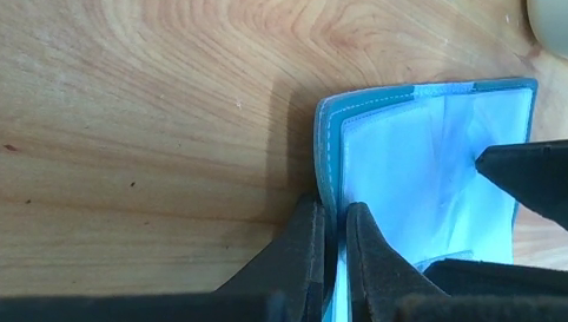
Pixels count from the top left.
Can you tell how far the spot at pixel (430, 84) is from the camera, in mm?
Approx. 175 millimetres.

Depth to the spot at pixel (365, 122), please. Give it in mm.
Approx. 150 millimetres.

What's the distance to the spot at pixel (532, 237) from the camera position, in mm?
Approx. 297 millimetres.

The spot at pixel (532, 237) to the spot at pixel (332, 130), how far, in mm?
Approx. 219 millimetres.

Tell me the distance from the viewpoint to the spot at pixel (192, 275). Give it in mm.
Approx. 130 millimetres.

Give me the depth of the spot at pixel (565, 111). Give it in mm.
Approx. 284 millimetres.

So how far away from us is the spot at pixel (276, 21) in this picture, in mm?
Approx. 126 millimetres.

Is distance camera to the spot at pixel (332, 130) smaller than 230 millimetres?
Yes.

